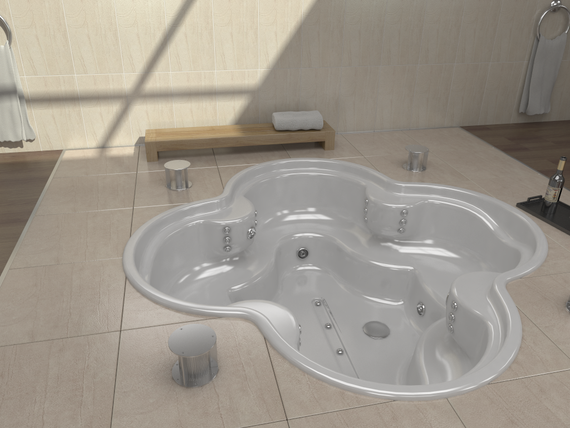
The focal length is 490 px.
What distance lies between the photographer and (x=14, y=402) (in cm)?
148

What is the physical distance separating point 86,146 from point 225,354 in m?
2.32

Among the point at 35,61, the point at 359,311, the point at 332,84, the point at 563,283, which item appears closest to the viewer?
the point at 563,283

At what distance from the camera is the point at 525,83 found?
155 inches

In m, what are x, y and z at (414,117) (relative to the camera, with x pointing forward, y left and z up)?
(3.90, -1.02, 0.76)

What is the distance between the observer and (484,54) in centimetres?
378

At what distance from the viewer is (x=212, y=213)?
106 inches

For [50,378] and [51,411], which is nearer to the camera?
[51,411]

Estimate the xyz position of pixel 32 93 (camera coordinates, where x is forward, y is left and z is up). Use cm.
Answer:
(320, 164, 78)

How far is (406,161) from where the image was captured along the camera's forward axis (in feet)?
10.9

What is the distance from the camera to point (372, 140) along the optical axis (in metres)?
3.67

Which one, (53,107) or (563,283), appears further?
(53,107)

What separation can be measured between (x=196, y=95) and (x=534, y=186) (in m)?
2.27

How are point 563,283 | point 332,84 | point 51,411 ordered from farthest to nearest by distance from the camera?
point 332,84
point 563,283
point 51,411

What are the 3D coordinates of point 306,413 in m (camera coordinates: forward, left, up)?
(1.46, -0.06, -0.59)

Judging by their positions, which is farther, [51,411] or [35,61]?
[35,61]

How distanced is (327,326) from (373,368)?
38 cm

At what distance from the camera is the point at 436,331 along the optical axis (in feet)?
7.83

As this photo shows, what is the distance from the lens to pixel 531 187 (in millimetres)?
2954

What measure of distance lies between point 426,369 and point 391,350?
1.50ft

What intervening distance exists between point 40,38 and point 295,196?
1884 mm

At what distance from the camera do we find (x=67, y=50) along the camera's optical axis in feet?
10.3

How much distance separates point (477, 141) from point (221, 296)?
231 cm
